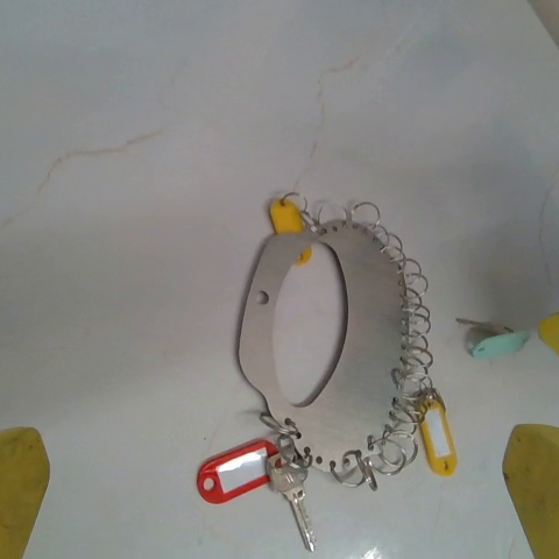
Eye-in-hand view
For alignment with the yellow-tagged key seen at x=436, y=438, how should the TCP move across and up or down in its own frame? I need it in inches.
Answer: 4 inches to the right / 6 inches down.
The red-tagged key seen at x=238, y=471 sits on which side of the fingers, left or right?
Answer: Left.
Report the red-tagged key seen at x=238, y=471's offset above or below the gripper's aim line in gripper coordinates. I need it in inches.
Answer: 5 inches down.
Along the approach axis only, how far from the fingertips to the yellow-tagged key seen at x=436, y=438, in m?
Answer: 0.16 metres.
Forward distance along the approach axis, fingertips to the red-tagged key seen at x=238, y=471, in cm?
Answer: 11 centimetres.
